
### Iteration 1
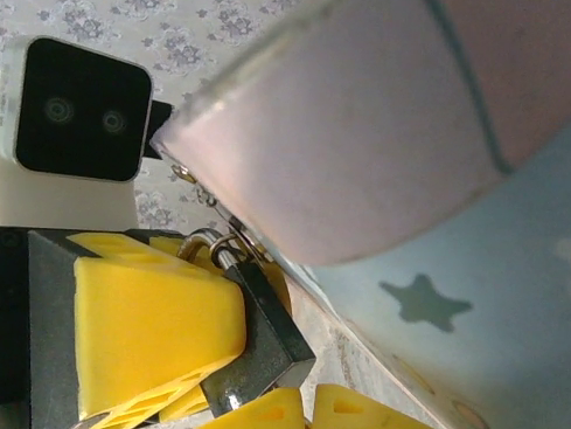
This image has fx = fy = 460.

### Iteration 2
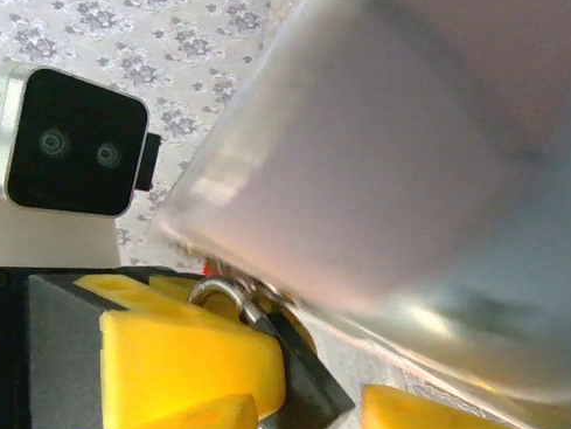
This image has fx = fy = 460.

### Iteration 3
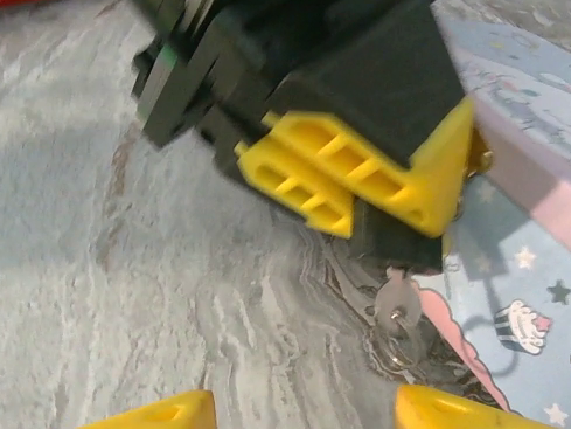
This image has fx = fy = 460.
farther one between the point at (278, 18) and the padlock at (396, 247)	The padlock at (396, 247).
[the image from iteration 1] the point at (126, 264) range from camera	101 mm.
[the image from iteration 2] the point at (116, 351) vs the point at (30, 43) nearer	The point at (116, 351).
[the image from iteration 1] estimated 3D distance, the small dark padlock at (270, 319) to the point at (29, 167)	103 mm.
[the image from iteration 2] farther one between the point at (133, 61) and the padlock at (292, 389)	The point at (133, 61).
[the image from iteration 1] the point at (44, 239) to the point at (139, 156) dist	61 mm.
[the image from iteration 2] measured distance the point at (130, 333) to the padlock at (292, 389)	36 mm.
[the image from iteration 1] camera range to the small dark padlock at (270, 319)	93 mm.
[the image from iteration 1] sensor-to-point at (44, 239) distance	116 mm.
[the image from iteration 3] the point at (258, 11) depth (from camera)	106 mm.
